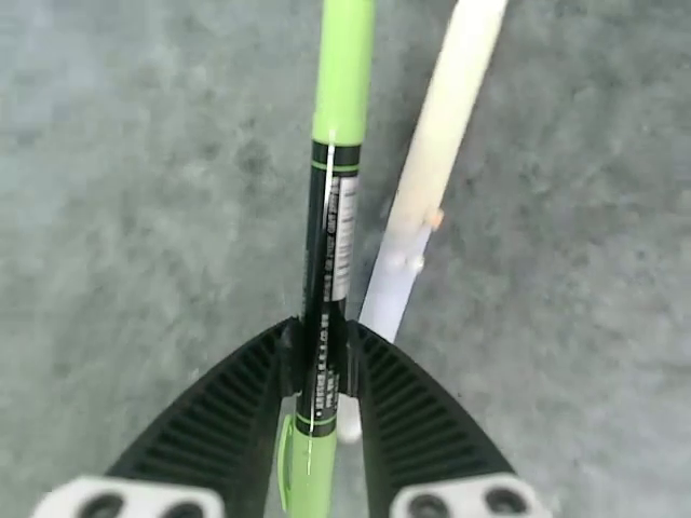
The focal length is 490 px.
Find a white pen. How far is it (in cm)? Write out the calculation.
Pixel: (432, 183)
Opposite edges: (407, 158), (449, 171)
Size in the image = sqrt((449 - 407)^2 + (171 - 158)^2) = 44 px
Actual size ≈ 1.2 cm
Depth = focal length * actual size / size in the image = 490 * 1.2 / 44 = 13.4 cm
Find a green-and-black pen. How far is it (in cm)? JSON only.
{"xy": [333, 260], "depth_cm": 11.6}
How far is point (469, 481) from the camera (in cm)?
7.6
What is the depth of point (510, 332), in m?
0.159
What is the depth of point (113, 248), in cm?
14.5
